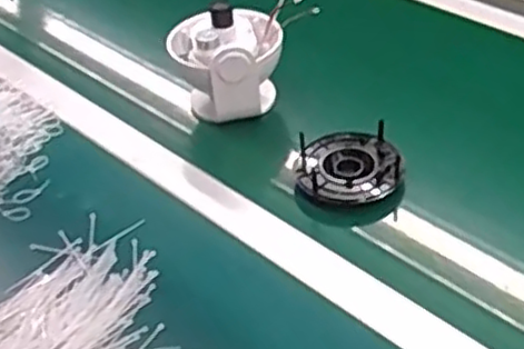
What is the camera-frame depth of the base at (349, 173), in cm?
73.2
